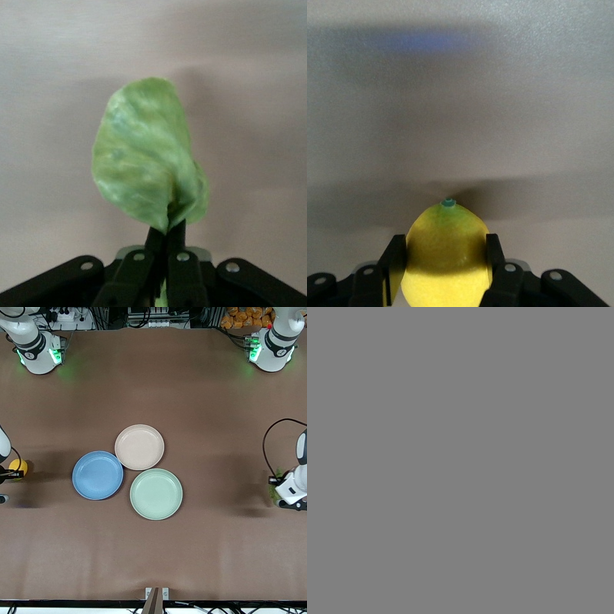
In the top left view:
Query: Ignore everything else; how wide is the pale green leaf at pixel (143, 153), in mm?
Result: 51
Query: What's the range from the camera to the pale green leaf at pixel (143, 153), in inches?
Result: 5.7
